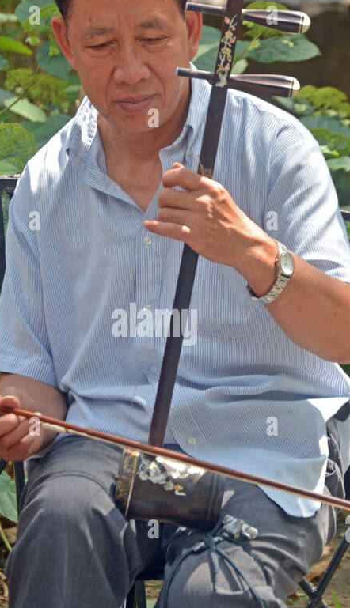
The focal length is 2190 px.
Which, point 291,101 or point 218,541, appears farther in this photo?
point 291,101

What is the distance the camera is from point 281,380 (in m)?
4.03

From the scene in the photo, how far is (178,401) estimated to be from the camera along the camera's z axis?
4.02 m

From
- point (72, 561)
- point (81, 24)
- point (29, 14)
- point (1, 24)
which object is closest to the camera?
point (72, 561)

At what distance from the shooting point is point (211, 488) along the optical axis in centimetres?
362

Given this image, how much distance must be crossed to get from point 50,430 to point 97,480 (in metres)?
0.39

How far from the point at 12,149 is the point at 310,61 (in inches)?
336

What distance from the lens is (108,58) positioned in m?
3.95

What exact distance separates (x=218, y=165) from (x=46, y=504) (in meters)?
0.89

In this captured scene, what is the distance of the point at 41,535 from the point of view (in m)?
3.41

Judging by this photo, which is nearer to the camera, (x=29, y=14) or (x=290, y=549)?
(x=290, y=549)

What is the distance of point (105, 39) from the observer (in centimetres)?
392

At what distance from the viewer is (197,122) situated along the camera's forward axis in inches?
167

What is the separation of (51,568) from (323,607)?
6.06 feet

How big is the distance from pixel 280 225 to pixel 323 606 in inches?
56.4

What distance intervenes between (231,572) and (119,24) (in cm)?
106

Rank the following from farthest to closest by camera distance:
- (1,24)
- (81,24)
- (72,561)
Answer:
(1,24) > (81,24) > (72,561)

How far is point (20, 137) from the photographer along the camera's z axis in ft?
17.7

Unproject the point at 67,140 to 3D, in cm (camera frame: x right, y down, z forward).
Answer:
(-21, -33, 440)

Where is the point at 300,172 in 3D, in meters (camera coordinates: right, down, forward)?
(0.23, -0.24, 3.98)

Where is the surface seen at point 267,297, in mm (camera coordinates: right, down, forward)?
(148, -10, 3526)

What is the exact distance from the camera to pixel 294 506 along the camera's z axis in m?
3.67

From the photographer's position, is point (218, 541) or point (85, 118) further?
point (85, 118)
